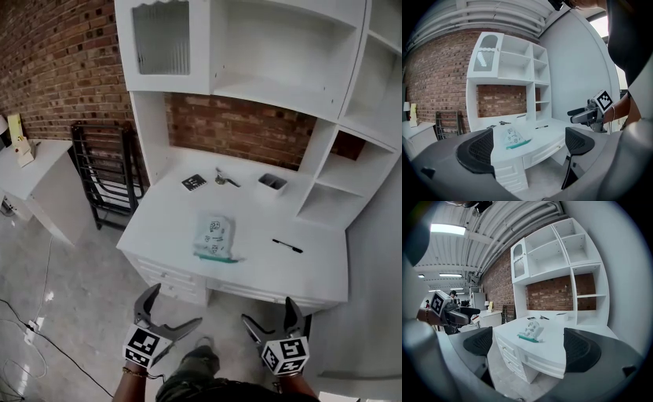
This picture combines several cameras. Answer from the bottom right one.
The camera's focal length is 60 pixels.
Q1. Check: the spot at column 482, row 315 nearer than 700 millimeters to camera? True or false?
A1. false

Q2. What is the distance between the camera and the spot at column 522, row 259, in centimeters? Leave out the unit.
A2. 66.0

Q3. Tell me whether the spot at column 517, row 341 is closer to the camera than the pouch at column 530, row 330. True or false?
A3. true

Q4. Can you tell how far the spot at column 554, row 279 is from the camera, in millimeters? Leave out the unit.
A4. 765

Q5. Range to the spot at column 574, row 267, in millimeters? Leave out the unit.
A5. 371

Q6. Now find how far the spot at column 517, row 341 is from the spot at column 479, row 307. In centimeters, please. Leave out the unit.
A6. 266.5

